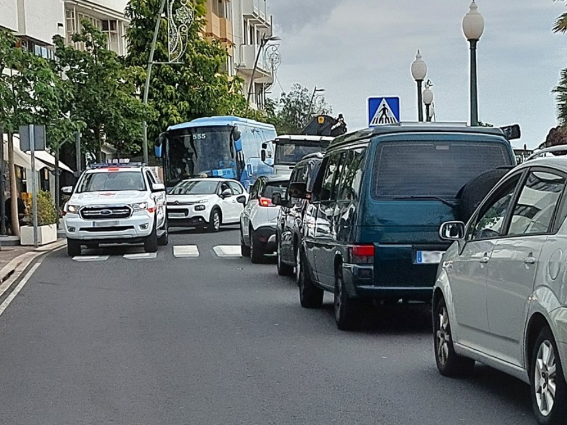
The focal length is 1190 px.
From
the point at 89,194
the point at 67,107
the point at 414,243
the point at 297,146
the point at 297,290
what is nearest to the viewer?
the point at 414,243

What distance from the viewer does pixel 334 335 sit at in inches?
472

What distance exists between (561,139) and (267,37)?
4356 cm

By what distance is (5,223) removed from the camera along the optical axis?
31.0 meters

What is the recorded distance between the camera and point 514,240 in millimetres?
7636

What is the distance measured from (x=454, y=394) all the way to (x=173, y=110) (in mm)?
43651

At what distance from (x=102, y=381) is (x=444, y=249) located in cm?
360

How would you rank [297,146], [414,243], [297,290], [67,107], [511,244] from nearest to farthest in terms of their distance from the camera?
[511,244] < [414,243] < [297,290] < [67,107] < [297,146]

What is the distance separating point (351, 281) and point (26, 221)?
20.8 meters

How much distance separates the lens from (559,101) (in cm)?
3908

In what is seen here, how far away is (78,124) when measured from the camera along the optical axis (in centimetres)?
3019

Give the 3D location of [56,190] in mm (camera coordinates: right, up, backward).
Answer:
(-6647, 648, -35315)

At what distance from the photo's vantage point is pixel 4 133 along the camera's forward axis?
1211 inches

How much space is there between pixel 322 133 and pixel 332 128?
6.65ft

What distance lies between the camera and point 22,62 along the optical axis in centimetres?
2801

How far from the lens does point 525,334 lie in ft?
23.8

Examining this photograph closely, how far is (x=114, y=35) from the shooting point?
5616 cm

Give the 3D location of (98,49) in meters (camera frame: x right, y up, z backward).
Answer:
(-5.72, 5.04, -37.09)

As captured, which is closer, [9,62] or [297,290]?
[297,290]

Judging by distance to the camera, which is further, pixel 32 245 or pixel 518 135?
pixel 32 245

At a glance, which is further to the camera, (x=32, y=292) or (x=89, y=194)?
(x=89, y=194)

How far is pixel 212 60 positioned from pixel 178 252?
94.4 feet

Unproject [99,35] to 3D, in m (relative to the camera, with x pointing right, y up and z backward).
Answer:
(-5.84, 5.63, -38.10)
